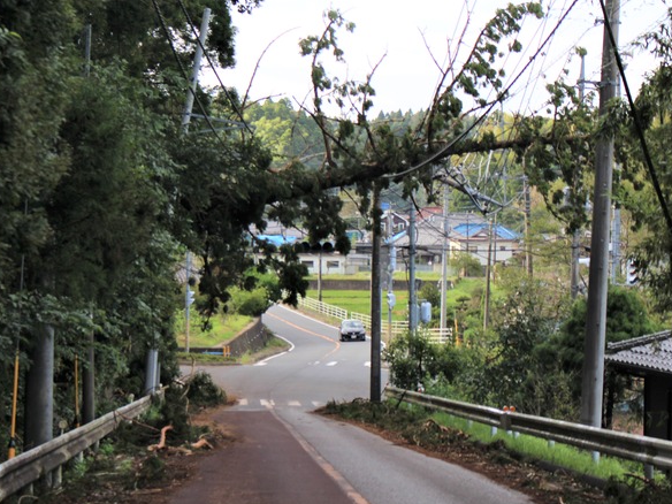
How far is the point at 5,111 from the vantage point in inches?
238

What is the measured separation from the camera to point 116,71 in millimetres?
12514

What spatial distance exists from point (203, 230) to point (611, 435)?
9.42 m

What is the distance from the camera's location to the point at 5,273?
7.63m

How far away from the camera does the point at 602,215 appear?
14152 millimetres

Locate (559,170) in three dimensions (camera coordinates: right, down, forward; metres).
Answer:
(4.63, -1.68, 19.21)

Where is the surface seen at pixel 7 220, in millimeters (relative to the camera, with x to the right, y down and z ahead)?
(-2231, -215, 6255)

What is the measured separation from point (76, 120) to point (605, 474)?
7.64 meters

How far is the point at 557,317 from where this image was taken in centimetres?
2699

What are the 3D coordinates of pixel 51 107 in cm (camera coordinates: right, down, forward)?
(-228, -116, 737)

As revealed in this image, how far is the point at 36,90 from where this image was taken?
650cm

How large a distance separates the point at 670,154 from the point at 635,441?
3.16 m

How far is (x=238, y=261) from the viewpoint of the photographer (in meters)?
18.1

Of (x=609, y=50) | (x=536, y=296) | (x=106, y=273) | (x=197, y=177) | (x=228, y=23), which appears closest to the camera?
(x=106, y=273)

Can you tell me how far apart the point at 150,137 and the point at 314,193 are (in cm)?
515

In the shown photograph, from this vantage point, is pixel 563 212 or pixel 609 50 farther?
pixel 563 212

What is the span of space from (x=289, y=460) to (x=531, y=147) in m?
6.94

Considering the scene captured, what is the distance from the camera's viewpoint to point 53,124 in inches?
282

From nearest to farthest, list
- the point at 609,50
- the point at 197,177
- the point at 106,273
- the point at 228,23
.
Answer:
1. the point at 106,273
2. the point at 609,50
3. the point at 197,177
4. the point at 228,23

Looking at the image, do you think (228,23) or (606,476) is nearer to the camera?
(606,476)

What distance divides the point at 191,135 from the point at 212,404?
62.6 ft

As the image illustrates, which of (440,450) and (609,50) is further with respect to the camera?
(440,450)

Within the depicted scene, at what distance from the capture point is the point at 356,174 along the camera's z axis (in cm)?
1776
